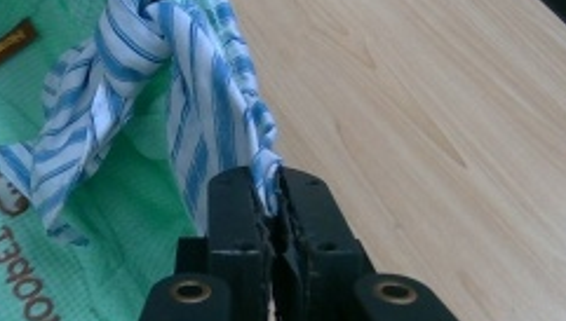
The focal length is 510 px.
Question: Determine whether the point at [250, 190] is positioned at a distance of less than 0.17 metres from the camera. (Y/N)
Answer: Y

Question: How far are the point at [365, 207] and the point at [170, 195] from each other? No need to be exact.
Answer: 10 centimetres

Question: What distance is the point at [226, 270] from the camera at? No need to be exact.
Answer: 7 centimetres

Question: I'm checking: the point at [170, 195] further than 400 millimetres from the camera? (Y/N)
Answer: N

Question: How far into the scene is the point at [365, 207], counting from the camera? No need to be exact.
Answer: 24 centimetres

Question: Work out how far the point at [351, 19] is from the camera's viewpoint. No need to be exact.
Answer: 30 centimetres

